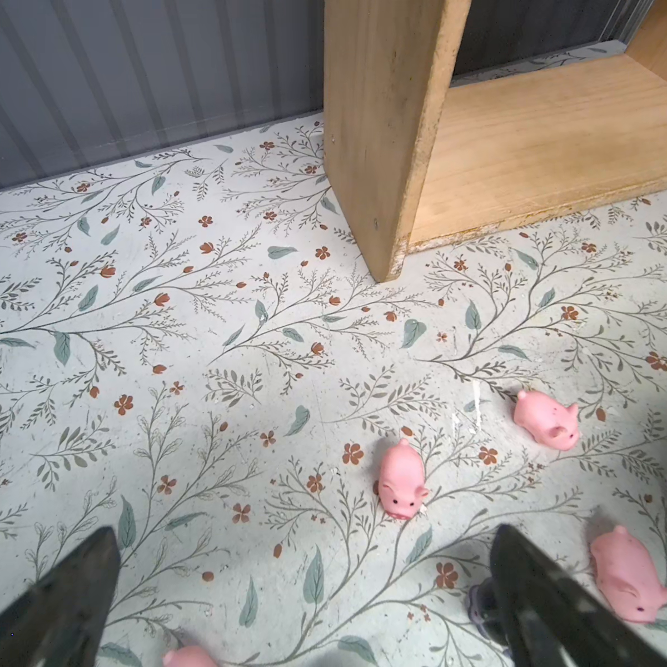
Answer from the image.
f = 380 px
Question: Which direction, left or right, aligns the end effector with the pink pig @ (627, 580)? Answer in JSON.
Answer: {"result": "right"}

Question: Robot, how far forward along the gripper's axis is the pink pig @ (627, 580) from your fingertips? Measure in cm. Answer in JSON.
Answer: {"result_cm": 7.7}

